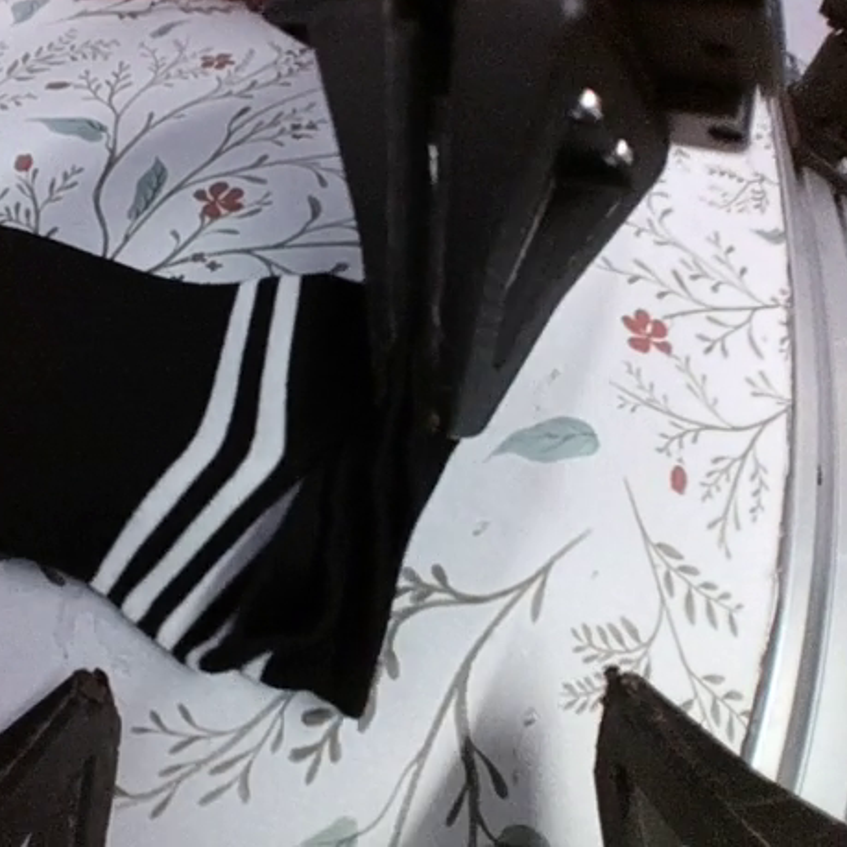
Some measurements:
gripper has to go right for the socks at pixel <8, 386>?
Nope.

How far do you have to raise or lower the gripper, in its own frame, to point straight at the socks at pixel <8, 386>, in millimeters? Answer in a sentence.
The TCP, moving up or down in the gripper frame to center on the socks at pixel <8, 386>, needs to go 36 mm up.

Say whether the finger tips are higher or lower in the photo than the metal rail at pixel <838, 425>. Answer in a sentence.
The finger tips are lower in the photo.

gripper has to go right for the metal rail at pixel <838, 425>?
Yep.

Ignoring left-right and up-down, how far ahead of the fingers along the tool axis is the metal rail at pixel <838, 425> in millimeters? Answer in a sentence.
Depth-wise, along the approach, the metal rail at pixel <838, 425> lies in front of the fingers by 88 mm.

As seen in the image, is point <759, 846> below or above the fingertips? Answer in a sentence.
In the image, point <759, 846> is below the fingertips.

